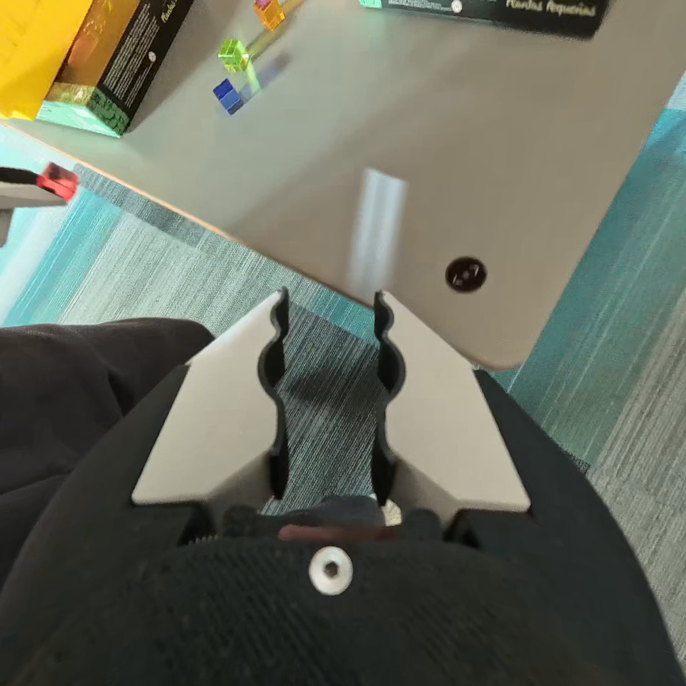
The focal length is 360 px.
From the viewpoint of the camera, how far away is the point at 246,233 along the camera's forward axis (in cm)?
40.4

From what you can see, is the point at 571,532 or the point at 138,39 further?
the point at 138,39

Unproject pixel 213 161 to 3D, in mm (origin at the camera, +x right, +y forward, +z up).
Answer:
(-167, 440, 235)

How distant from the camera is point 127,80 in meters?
0.472

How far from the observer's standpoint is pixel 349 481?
1.003 meters

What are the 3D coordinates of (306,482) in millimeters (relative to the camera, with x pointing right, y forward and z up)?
(-104, 1037, -393)

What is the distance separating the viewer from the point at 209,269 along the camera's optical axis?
4.180 feet

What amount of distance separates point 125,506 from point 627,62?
47.7 cm

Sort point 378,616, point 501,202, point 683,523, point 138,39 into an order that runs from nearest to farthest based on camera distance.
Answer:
point 378,616 → point 501,202 → point 138,39 → point 683,523

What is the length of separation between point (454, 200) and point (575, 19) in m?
0.191

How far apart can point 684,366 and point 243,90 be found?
3.455 ft

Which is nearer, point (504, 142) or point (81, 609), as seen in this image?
point (81, 609)

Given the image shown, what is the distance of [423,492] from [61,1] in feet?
2.422

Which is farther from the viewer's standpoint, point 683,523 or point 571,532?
point 683,523

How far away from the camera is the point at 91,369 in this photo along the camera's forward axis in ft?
1.308

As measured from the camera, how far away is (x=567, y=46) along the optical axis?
0.331 metres

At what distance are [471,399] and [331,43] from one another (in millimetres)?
509

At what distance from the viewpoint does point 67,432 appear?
0.335 meters

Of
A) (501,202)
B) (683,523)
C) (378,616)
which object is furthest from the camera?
(683,523)

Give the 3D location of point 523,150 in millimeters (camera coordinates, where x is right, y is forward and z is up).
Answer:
(168, 327, 182)

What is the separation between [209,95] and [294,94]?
13.4 centimetres

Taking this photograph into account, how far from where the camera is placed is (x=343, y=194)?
1.232 ft

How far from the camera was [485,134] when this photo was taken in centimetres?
34.0
